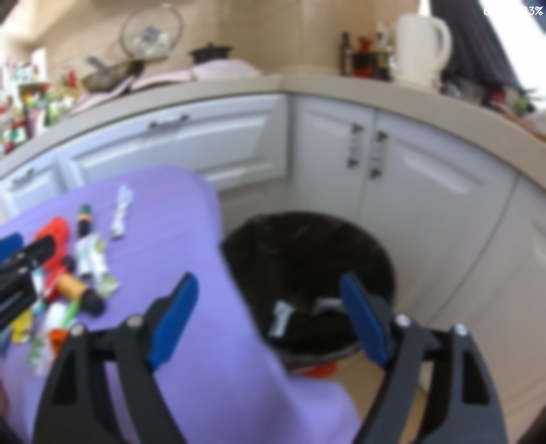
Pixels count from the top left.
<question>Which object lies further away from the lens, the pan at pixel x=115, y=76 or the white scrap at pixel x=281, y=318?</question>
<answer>pan</answer>
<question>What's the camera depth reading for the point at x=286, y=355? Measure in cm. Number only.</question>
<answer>19.9</answer>
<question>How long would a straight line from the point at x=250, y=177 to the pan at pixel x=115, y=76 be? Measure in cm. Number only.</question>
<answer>68.1</answer>
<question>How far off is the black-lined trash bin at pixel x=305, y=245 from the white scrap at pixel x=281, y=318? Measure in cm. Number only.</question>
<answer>15.2</answer>
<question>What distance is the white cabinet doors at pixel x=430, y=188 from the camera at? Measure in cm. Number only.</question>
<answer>36.3</answer>
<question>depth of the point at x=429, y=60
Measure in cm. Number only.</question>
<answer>36.5</answer>
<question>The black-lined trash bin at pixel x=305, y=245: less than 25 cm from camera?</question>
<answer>no</answer>
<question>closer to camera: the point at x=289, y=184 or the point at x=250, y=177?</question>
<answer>point at x=250, y=177</answer>
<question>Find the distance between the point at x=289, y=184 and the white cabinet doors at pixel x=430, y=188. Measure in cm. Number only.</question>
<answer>59.8</answer>
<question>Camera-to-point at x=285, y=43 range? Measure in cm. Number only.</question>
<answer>75.0</answer>
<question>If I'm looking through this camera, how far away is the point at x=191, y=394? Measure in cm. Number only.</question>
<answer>10.4</answer>
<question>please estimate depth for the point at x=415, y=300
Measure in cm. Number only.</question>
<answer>45.8</answer>
